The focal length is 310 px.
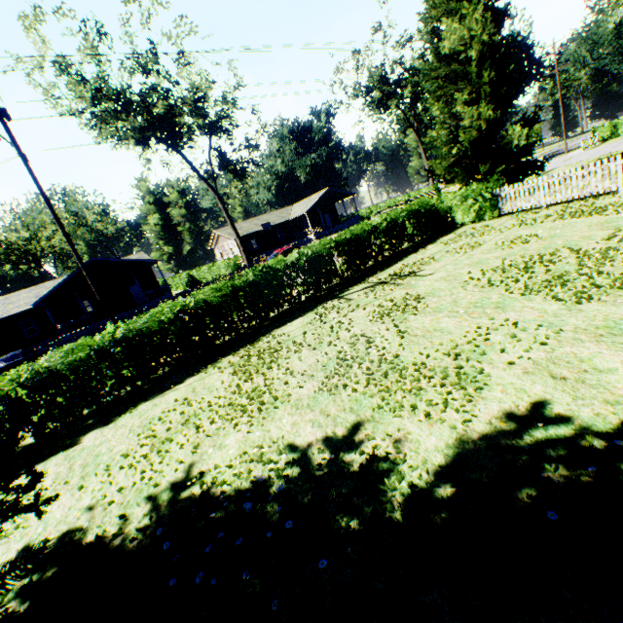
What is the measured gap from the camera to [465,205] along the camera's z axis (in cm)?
1611

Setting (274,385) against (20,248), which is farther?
(20,248)

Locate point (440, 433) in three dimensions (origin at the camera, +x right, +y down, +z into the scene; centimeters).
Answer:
(163, 155, 394)

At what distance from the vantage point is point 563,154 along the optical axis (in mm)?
38344

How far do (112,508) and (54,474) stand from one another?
9.43ft

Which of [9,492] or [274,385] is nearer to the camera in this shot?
[9,492]

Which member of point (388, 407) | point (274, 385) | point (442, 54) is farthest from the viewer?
point (442, 54)

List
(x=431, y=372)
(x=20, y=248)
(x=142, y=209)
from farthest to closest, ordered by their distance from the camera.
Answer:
(x=142, y=209), (x=20, y=248), (x=431, y=372)

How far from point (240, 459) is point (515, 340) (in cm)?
492

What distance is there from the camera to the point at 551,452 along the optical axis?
10.5 feet

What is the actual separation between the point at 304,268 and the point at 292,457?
9157mm

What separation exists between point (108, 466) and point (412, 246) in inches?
602

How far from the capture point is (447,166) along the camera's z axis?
2036 centimetres

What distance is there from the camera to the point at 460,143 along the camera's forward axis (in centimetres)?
1928

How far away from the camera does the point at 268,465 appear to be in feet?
14.7

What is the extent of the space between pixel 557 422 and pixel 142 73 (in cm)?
2993

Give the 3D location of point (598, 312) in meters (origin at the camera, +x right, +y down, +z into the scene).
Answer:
(4.78, 0.02, 5.19)

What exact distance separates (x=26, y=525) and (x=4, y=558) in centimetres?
51

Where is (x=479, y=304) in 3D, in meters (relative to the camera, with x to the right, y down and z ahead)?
(3.77, -0.16, 6.99)

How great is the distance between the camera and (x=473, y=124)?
1902 cm

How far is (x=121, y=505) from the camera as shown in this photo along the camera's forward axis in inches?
189

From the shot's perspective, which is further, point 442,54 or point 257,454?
point 442,54

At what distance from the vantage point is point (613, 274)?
6.24 meters
